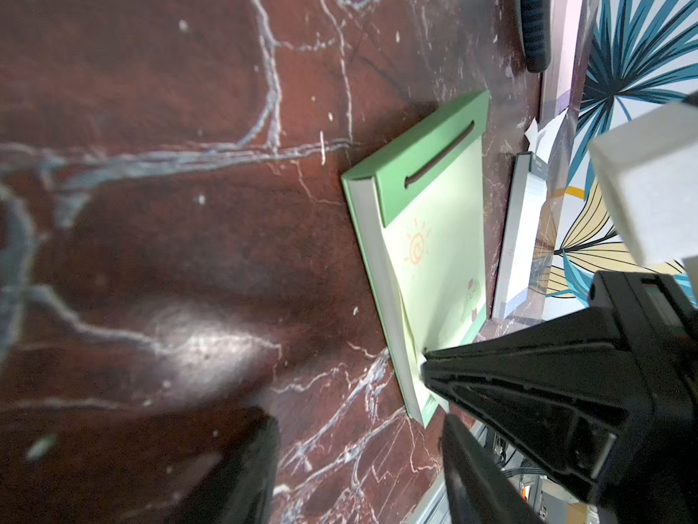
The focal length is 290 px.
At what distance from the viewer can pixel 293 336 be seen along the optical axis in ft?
0.326

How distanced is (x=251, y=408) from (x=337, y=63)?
0.105m

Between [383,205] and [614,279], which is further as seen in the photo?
[614,279]

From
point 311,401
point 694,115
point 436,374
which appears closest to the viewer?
point 694,115

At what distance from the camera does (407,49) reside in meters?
0.120

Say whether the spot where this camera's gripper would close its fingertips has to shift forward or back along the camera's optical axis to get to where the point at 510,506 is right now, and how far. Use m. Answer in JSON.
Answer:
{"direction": "back", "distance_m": 0.036}

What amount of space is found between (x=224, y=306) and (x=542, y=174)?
1.084 feet

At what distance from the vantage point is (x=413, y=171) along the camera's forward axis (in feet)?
0.354

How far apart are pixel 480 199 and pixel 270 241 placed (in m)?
0.135

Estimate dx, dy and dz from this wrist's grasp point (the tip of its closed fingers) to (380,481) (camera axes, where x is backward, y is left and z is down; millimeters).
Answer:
(-69, -15, 65)

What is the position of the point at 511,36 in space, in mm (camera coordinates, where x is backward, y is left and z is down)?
(-207, -117, -153)

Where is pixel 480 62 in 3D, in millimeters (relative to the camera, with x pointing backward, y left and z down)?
(-176, -81, -114)

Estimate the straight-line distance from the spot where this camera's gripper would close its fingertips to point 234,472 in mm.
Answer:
39

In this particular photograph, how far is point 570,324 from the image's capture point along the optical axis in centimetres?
12.0

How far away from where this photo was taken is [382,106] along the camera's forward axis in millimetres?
114

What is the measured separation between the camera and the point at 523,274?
314 mm

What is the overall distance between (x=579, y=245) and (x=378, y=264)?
67.9cm

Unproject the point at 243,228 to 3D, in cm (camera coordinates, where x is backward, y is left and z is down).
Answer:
(-8.0, 2.8, -0.8)

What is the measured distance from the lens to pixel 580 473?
0.113 meters

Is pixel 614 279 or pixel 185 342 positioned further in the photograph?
pixel 614 279

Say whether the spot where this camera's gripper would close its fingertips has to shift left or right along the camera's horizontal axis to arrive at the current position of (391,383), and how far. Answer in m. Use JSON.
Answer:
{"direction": "right", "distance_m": 0.020}

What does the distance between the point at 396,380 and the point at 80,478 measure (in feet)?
0.421

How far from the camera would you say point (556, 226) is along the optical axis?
56.6 centimetres

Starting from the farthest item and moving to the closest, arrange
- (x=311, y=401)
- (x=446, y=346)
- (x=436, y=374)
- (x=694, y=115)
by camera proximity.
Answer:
(x=446, y=346)
(x=436, y=374)
(x=311, y=401)
(x=694, y=115)

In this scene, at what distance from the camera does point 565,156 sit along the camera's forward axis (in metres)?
0.493

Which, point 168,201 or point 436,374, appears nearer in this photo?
point 168,201

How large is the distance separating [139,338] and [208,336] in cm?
1.5
